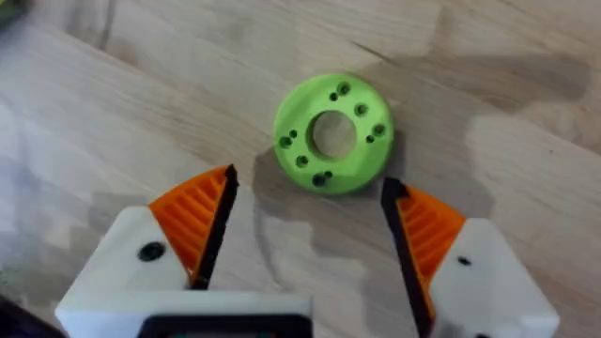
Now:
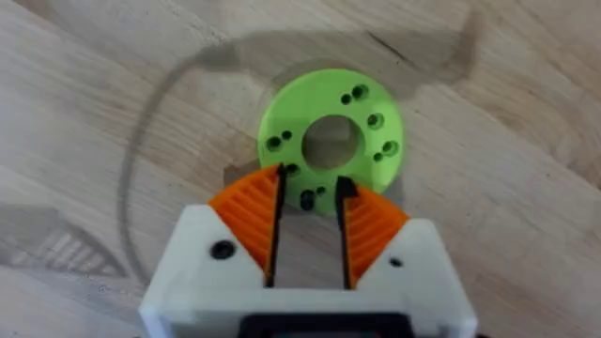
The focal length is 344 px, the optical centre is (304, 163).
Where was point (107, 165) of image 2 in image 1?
[174, 163]
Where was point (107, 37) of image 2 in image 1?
[170, 73]
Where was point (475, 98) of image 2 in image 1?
[458, 84]
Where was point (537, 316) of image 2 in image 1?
[568, 301]
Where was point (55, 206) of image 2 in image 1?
[145, 194]
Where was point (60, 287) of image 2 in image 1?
hidden
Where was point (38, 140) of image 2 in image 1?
[133, 148]
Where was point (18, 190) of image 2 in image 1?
[123, 183]
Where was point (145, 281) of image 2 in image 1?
hidden
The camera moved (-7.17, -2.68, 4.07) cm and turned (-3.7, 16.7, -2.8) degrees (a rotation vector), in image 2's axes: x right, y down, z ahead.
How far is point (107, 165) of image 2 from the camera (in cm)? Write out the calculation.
Match in image 1: (174, 163)
Lens distortion: small
Without the rotation = (174, 163) rotated by (3.7, -16.7, 2.8) degrees = (41, 128)
Shift in x = 41 − 107 = -66 px
Pixels from centre = 41 − 304 = -263 px
Depth = (focal length × move right − pixels from centre × move ahead) ÷ shift = (344 × (-7.17) − (-263) × 4.07) ÷ (-66) = (-2466.48 − (-1070.41)) ÷ (-66) = -1396.07 ÷ (-66) = 21.2 cm
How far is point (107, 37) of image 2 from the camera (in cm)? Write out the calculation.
Match in image 1: (170, 73)
Lens distortion: small
Without the rotation = (170, 73) rotated by (3.7, -16.7, 2.8) degrees = (37, 19)
Shift in x = 37 − 107 = -70 px
Pixels from centre = 37 − 304 = -267 px
Depth = (focal length × move right − pixels from centre × move ahead) ÷ shift = (344 × (-7.17) − (-267) × 4.07) ÷ (-70) = (-2466.48 − (-1086.69)) ÷ (-70) = -1379.79 ÷ (-70) = 19.7 cm
